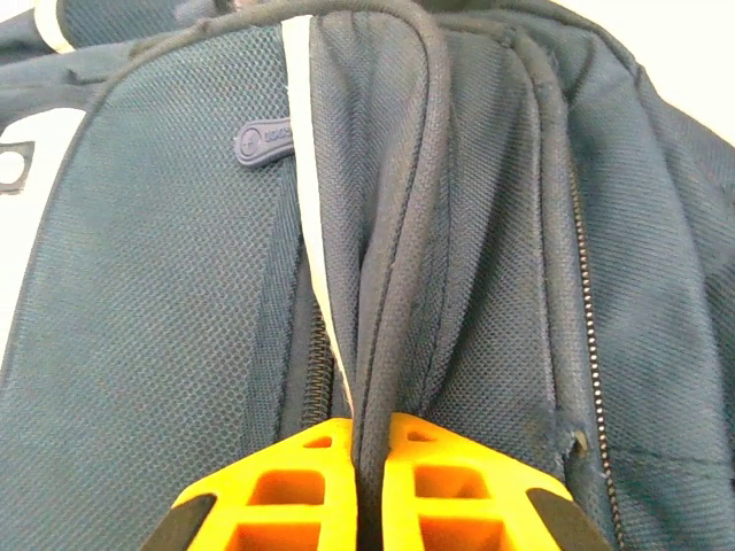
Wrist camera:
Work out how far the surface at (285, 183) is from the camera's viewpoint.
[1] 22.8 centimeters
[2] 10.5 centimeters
2

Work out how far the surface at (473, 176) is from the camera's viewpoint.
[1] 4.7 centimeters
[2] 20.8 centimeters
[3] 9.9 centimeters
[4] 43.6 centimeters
3

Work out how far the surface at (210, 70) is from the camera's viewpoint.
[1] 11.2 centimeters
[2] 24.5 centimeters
1

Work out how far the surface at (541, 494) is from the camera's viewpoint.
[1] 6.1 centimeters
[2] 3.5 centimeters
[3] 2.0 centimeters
1

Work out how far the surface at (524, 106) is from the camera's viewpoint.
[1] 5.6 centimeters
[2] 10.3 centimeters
2

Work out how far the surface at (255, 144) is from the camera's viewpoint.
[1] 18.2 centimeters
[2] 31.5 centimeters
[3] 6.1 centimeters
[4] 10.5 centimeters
4

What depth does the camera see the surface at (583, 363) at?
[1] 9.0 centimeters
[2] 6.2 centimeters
1

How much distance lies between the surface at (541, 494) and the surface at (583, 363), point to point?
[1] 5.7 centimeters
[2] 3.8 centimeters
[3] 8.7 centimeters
2

